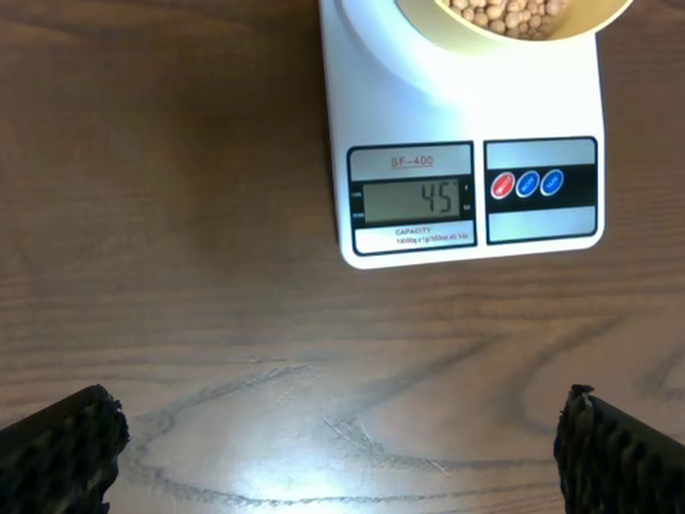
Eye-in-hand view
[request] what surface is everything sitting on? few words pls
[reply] a brown wood-grain tabletop
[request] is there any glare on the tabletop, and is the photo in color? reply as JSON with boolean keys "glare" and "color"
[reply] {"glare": true, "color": true}
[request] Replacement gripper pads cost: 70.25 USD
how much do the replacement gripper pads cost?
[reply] The replacement gripper pads cost 70.25 USD.
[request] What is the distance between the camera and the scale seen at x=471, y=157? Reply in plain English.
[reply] Its depth is about 24.3 cm.
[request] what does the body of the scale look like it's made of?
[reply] The scale's body looks like white plastic.
